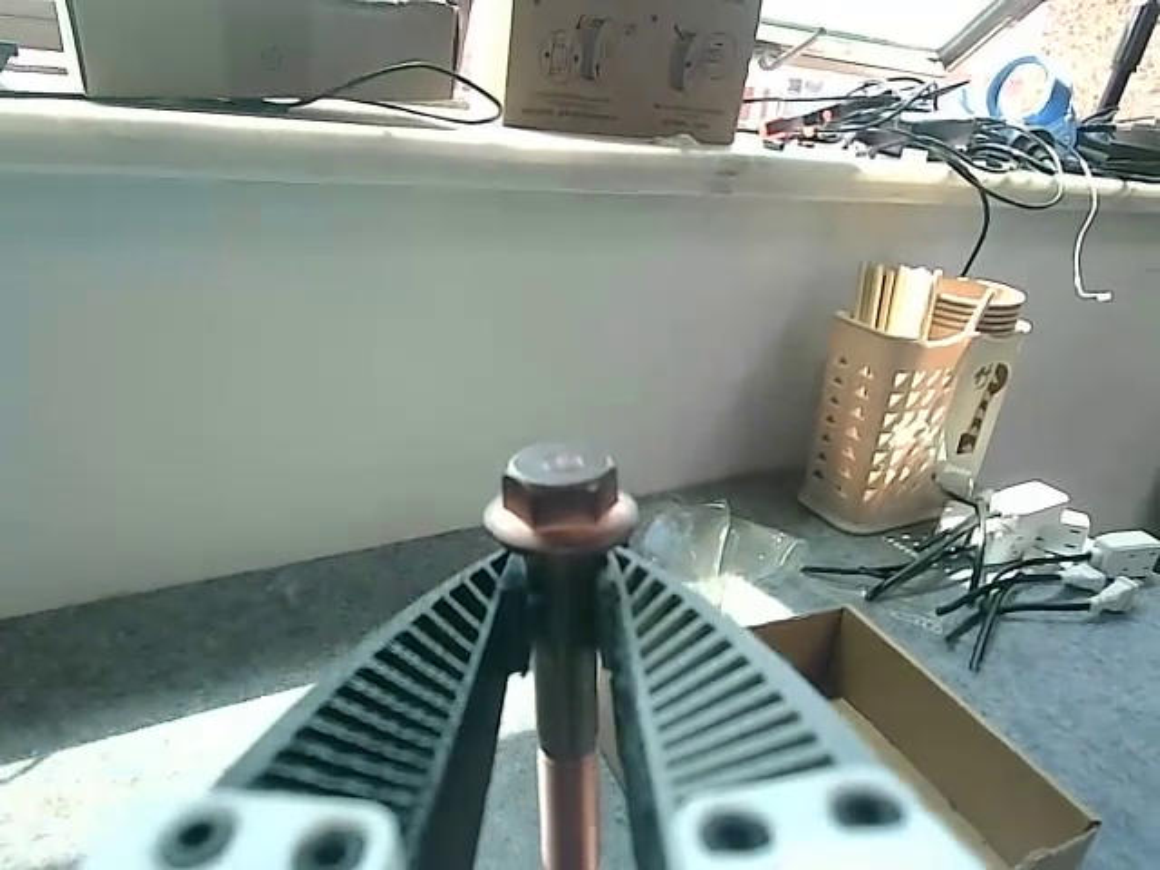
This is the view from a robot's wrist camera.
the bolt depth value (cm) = 11
